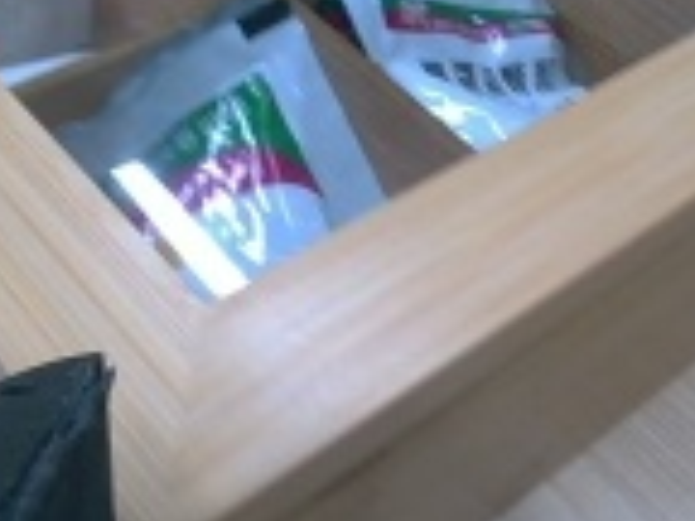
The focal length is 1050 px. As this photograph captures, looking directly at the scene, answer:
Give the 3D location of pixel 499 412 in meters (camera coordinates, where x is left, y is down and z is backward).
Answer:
(-0.023, 0.023, -0.158)

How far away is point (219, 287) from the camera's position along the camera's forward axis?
0.549 feet

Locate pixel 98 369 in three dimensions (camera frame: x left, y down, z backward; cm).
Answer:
(2.4, 1.1, -10.0)

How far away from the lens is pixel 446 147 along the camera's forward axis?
0.171 meters

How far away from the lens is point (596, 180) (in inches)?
5.88

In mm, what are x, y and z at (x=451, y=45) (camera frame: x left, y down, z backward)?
(-19, -40, -202)

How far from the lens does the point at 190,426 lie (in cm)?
11.5

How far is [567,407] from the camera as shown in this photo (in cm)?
18.8

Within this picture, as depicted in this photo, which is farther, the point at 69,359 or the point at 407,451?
the point at 407,451

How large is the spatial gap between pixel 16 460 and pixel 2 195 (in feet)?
0.217

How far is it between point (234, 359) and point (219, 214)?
57mm

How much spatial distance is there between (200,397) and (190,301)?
14mm

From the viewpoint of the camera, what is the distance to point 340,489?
13.1cm

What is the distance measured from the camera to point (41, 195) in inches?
5.26

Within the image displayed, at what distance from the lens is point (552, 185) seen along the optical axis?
0.483 feet

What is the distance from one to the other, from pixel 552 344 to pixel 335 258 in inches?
1.58

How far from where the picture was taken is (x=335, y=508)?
0.442 feet

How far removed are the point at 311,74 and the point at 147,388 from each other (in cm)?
8.1
